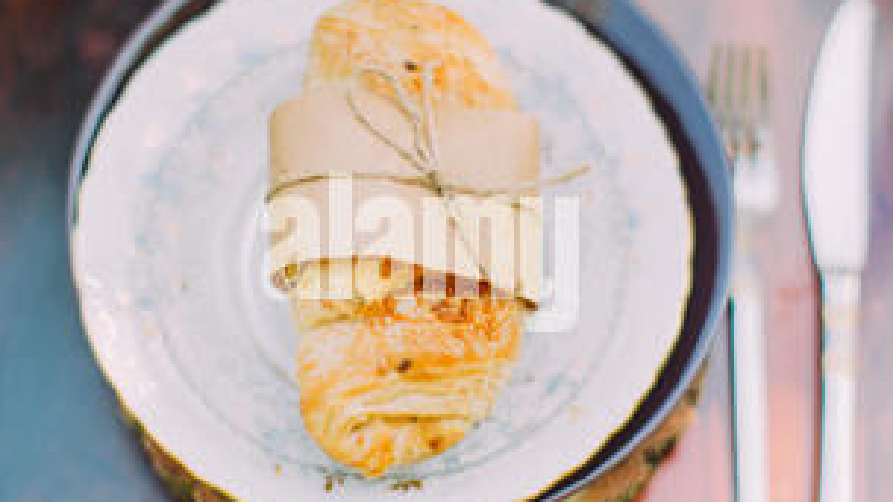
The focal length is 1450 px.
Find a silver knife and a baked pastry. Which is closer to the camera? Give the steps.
Silver knife: pixel (838, 283), depth ≈ 51.3 cm
Baked pastry: pixel (400, 295), depth ≈ 45.9 cm
Depths: 45.9 < 51.3
Answer: baked pastry
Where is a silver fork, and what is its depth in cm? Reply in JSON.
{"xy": [750, 353], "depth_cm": 50.6}
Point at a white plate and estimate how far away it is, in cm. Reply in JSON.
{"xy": [242, 327], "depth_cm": 50.0}
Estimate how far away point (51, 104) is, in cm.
54.3
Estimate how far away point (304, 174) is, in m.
0.466
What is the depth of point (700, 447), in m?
0.504
